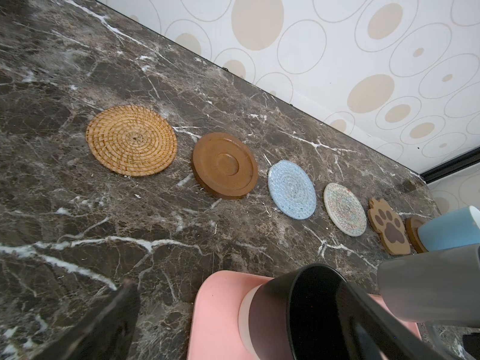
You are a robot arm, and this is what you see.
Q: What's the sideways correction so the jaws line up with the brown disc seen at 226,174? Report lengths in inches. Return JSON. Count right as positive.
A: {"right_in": -0.6}
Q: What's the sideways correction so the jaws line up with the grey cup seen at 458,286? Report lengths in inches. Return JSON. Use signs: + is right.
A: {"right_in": 9.4}
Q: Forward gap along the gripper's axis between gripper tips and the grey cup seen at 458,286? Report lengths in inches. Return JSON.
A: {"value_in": 3.3}
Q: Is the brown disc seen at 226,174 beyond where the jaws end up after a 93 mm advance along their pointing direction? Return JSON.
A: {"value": true}
